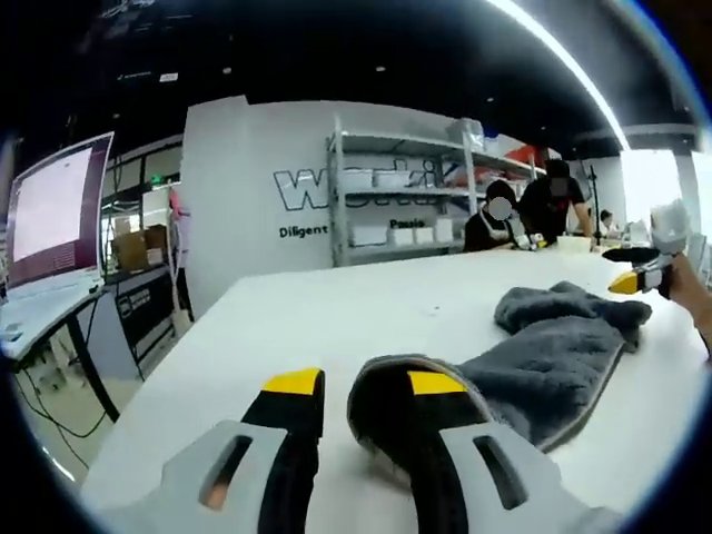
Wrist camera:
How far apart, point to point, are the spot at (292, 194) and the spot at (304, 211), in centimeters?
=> 23.0 centimeters
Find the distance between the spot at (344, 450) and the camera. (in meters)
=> 0.163 meters
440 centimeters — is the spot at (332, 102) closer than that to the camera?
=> Yes
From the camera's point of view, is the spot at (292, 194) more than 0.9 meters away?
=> Yes
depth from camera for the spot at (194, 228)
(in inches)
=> 80.0 inches
